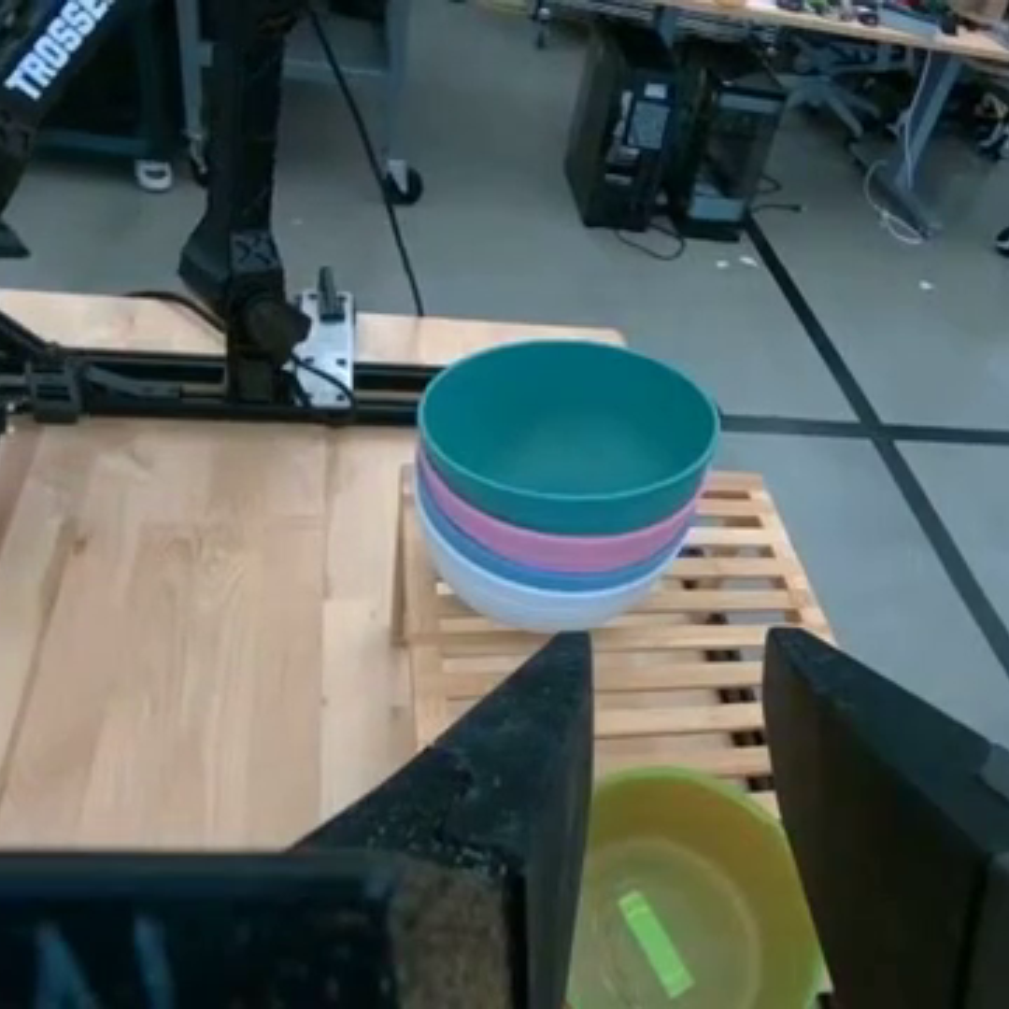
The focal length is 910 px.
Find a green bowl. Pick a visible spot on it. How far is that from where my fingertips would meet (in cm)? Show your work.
Where the fingertips would meet: pixel (673, 664), depth ≈ 10.9 cm
Green bowl: pixel (567, 424), depth ≈ 51.6 cm
Ahead = object depth − fingertip depth = 51.6 − 10.9 = 40.7 cm
Right of the fingertips ≈ -2.1 cm
Down from the fingertips ≈ -6.6 cm
Straight-line distance = √(ahead² + right² + down²) = √(40.7² + (-2.1)² + (-6.6)²) = 41.3 cm
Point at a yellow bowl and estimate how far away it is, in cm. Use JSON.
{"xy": [690, 906], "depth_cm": 39.9}
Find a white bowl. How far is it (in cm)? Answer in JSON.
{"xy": [522, 606], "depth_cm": 44.7}
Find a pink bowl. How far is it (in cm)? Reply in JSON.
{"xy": [578, 556], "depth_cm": 42.0}
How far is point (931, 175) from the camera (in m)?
3.933
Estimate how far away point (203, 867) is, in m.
0.035
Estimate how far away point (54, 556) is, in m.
0.680
